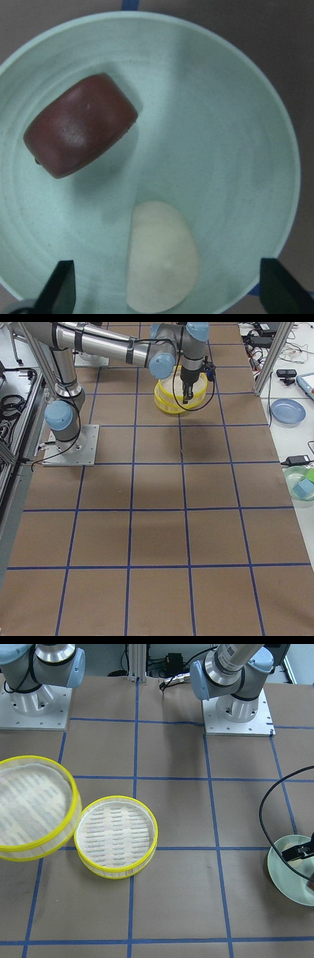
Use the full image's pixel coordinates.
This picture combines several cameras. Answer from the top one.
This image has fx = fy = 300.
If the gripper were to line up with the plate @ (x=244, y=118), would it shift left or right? right
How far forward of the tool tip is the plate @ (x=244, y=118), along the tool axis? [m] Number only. 0.036
